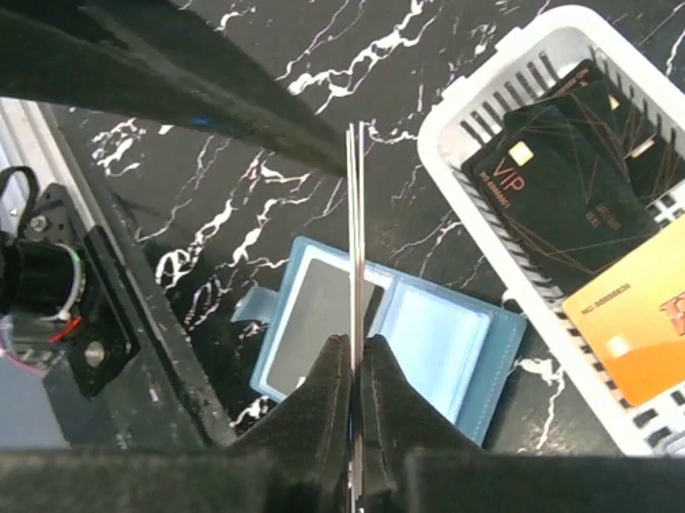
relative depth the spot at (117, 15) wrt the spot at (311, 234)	-279 mm.
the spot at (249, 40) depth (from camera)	451 mm.
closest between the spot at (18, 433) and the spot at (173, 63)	The spot at (173, 63).
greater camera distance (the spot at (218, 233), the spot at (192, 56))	The spot at (218, 233).
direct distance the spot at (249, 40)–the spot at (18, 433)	398 mm.
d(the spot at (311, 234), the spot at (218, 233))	83 mm.
